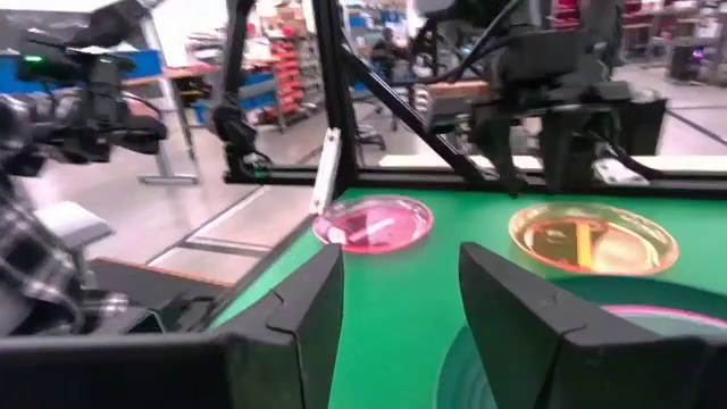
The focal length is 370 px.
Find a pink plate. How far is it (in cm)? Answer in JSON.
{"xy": [377, 225], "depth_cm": 49.5}
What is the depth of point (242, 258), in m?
2.01
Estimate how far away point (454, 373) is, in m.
0.22
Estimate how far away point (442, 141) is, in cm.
56.4
